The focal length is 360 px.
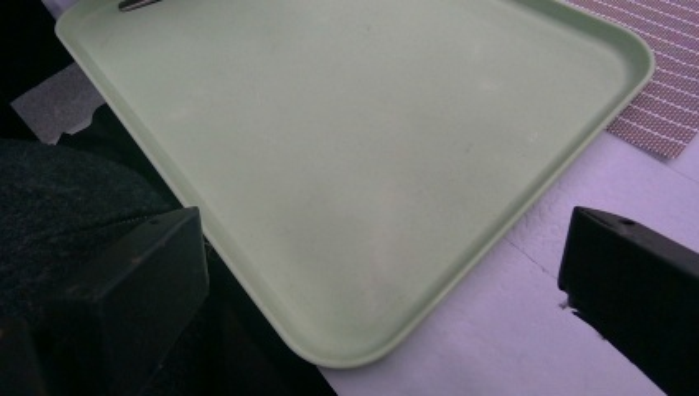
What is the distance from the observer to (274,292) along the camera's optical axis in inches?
6.98

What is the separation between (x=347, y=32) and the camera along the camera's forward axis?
10.49 inches

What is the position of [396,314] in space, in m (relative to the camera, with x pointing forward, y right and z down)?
(0.166, 0.022, 0.054)

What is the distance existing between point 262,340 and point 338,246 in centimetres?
5.9

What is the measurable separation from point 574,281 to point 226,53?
0.269 metres

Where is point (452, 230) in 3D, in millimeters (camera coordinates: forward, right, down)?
(183, 53, 17)

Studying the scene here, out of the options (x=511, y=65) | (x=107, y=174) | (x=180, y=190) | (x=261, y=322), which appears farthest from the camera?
(x=107, y=174)

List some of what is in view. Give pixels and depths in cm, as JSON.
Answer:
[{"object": "tray", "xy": [347, 149], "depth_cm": 21.5}, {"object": "dark sleeve", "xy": [58, 198], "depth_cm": 21.3}]

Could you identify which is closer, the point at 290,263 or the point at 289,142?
the point at 290,263

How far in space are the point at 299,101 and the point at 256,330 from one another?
0.144m

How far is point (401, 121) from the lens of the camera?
220 millimetres

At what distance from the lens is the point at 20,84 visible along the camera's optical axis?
1119 millimetres

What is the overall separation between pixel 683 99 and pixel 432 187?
156 millimetres

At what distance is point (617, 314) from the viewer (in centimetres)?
7.7

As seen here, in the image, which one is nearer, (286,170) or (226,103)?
(286,170)

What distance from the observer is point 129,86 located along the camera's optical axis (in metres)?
0.265

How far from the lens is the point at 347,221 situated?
19.2 cm

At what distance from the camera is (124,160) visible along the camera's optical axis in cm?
30.4
